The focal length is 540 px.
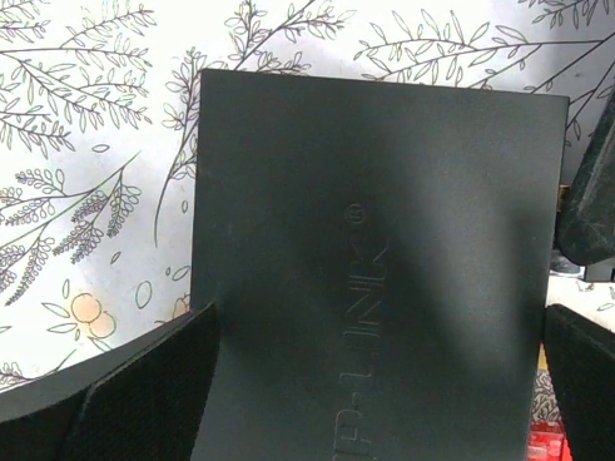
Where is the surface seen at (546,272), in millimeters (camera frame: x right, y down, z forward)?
(64, 11, 135)

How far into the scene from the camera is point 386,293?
146mm

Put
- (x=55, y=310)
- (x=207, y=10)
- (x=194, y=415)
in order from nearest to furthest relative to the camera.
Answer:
(x=194, y=415)
(x=207, y=10)
(x=55, y=310)

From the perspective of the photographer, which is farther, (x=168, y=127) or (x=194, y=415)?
(x=168, y=127)

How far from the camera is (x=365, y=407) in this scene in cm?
14.9

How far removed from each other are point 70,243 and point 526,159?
0.15m

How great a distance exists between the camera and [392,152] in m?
0.14

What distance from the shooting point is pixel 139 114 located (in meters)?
0.18

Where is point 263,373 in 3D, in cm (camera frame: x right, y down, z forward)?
(-1.2, 4.1, 15.6)

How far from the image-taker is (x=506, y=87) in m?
0.16

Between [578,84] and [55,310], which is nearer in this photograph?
[578,84]

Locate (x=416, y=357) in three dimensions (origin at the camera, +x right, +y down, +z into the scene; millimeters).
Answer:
(30, 35, 145)

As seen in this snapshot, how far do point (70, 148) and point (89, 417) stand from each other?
0.408ft

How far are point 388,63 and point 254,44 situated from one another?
4.3 centimetres

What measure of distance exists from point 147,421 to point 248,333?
1.96 inches

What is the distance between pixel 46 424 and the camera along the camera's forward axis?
0.262 ft

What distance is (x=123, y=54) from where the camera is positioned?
0.18 metres

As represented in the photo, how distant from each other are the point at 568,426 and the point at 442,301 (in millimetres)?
44

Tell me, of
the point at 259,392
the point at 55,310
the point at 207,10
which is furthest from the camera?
the point at 55,310

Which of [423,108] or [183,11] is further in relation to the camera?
[183,11]

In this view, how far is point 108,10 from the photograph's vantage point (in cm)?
18.5

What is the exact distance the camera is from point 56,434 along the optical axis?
0.268 ft

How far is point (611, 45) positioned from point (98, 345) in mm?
193
